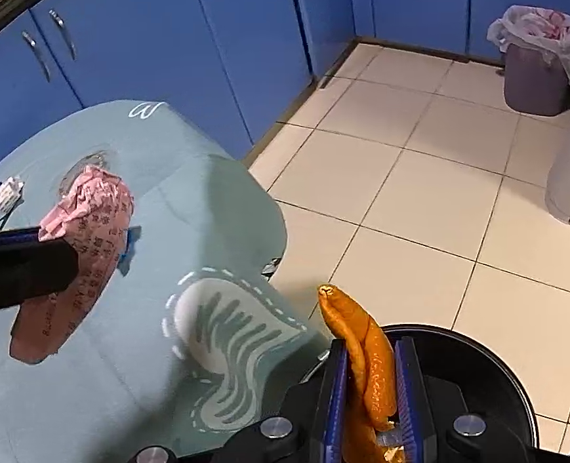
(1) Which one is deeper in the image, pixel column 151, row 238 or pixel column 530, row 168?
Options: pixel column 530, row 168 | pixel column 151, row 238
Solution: pixel column 530, row 168
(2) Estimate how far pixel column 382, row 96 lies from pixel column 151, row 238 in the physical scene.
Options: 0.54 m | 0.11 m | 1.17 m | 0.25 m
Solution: 1.17 m
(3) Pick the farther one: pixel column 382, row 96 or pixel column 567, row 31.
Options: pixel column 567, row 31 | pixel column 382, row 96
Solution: pixel column 382, row 96
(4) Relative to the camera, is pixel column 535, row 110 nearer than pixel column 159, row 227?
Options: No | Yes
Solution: No
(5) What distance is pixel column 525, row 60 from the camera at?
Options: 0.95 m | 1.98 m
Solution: 0.95 m
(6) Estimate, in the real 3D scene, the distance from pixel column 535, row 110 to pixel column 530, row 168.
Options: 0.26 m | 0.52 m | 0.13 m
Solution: 0.26 m
